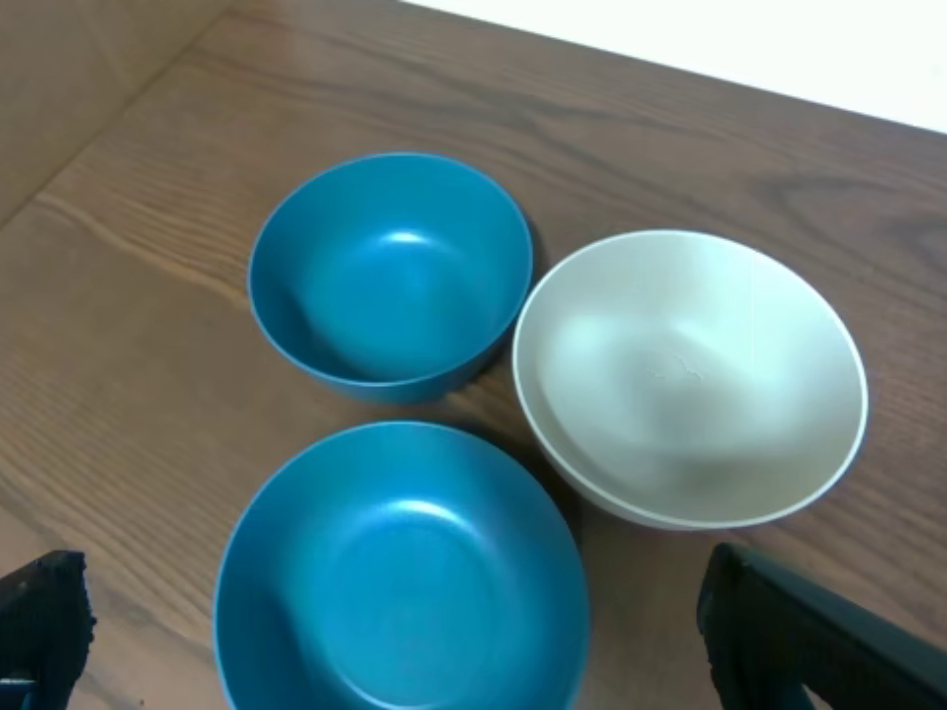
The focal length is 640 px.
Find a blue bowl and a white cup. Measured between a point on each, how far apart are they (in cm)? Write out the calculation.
Blue bowl: pixel (401, 592), depth ≈ 34.1 cm
White cup: pixel (689, 365), depth ≈ 38.8 cm
Offset across the image ≈ 21.4 cm
Depth offset = 38.8 - 34.1 = 4.7 cm
Straight-line distance = sqrt(offset across the image^2 + depth offset^2) = sqrt(21.4^2 + 4.7^2) = 21.9 cm
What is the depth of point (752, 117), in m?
0.481
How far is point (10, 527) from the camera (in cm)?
39.2
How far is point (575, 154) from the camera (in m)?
0.485
